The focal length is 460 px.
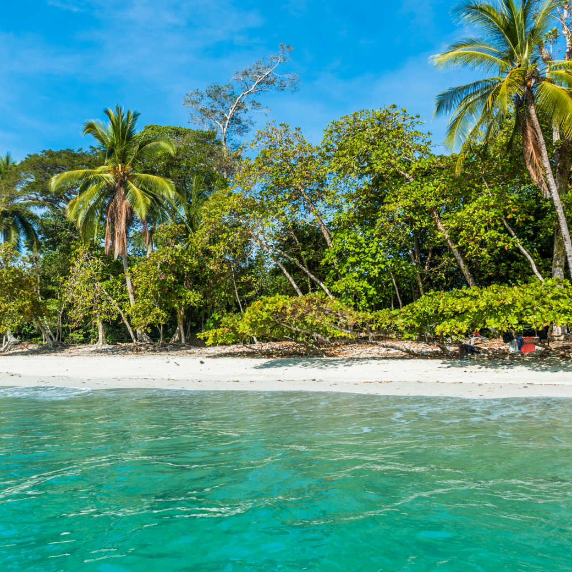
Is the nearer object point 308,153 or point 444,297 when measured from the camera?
point 444,297

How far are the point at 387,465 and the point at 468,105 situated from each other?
1219 centimetres

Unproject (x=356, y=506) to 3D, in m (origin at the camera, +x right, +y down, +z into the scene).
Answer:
(0.57, 1.80, 3.86)

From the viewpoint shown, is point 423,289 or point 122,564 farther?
point 423,289

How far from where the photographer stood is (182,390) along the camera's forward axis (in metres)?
11.1

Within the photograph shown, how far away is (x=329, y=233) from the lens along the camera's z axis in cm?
1722

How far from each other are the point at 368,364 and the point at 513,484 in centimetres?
945

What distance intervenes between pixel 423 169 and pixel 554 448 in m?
11.6

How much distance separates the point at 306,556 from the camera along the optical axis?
10.1 ft

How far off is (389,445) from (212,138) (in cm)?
2625

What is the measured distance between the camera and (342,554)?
3124 millimetres

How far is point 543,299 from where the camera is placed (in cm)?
1077

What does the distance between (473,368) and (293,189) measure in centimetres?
873

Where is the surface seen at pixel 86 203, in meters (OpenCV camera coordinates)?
(-8.92, -3.67, 20.53)

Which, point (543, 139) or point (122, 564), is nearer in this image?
point (122, 564)

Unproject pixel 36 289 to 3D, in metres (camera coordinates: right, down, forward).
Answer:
(-12.51, 0.14, 23.16)

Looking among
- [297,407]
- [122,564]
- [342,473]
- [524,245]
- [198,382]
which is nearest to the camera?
[122,564]

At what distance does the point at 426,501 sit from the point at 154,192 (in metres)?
20.2

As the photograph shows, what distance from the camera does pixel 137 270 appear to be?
65.4 feet

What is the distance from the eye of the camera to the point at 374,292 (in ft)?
50.3

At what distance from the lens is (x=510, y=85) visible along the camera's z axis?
480 inches

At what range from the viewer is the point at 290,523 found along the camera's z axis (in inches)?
140

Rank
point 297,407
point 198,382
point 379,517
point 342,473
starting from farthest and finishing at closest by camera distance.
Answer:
point 198,382 → point 297,407 → point 342,473 → point 379,517
